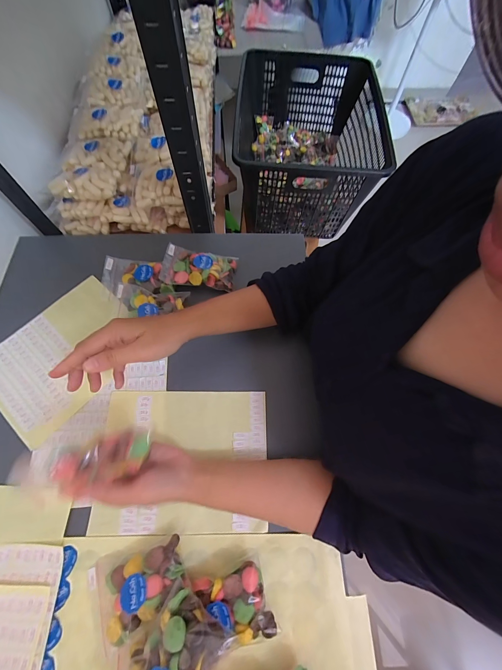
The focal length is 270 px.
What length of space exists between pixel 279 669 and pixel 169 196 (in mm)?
619

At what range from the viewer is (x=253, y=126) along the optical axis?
1057mm

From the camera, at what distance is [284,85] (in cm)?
102.5

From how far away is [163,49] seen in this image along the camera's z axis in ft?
0.89

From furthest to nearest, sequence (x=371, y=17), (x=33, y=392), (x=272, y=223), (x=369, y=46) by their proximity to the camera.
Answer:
1. (x=369, y=46)
2. (x=371, y=17)
3. (x=272, y=223)
4. (x=33, y=392)

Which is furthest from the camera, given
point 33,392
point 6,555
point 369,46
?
point 369,46

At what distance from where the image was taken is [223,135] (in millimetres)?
1207

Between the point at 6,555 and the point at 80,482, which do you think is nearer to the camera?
the point at 80,482

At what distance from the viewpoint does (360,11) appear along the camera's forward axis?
1042 millimetres

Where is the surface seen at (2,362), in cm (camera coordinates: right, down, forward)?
(-35.4, 3.9, 38.7)

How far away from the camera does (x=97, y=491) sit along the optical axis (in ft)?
0.80

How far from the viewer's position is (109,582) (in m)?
0.29

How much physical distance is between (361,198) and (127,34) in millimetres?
710

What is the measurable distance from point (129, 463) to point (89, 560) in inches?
6.05

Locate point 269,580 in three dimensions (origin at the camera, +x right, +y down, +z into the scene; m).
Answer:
(0.020, 0.272, 0.301)

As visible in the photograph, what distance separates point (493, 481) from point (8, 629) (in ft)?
1.50

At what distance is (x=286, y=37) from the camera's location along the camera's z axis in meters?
1.04

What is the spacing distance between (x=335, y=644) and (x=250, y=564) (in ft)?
0.39

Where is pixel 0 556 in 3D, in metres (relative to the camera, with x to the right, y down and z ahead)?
(-0.274, 0.242, 0.297)

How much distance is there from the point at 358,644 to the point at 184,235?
0.58m

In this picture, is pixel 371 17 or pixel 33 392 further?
pixel 371 17

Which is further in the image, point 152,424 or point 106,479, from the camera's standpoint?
point 152,424

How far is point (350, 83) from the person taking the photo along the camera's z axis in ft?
3.29
